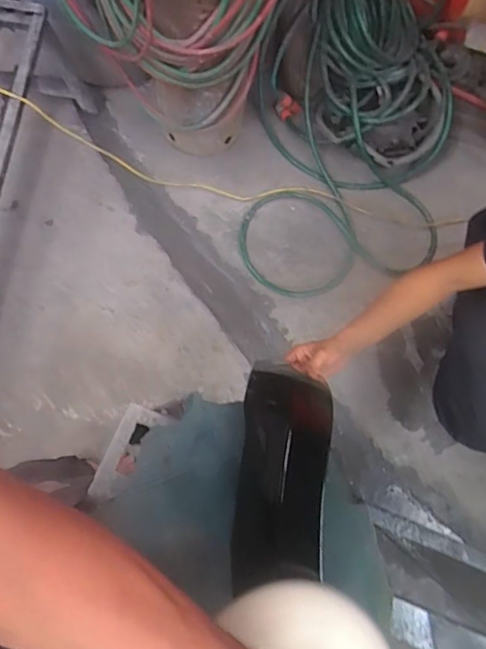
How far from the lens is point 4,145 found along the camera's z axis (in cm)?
103.4

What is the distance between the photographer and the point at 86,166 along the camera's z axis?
138.4 cm

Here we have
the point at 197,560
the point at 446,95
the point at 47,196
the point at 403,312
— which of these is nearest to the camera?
the point at 197,560

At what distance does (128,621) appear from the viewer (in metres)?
0.283

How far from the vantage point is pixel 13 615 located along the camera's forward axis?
0.267 metres

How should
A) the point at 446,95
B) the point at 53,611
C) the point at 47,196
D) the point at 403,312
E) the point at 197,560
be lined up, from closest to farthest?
the point at 53,611
the point at 197,560
the point at 403,312
the point at 446,95
the point at 47,196

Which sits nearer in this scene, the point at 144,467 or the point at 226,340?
the point at 144,467

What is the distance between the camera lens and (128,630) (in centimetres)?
28.4

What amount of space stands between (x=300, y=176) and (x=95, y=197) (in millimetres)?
584

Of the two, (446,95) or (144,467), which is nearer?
(144,467)

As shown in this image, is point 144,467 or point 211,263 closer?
point 144,467

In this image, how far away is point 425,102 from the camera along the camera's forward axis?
1.229m

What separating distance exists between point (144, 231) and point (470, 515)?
1081 mm

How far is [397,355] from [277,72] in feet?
2.562

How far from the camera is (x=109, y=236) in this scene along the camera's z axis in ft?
4.442

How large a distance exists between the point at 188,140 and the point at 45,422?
84.5 cm

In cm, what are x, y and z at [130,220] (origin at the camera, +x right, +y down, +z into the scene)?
(-31.9, -29.4, 135.8)

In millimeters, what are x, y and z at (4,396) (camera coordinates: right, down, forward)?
(-620, 187, 1249)

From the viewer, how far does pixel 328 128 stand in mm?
1312

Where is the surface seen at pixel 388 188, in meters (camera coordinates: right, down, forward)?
(0.389, -0.364, 1.317)

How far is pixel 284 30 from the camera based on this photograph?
1.183 metres

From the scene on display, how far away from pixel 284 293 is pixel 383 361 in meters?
0.308

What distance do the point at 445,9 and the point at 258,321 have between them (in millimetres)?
900
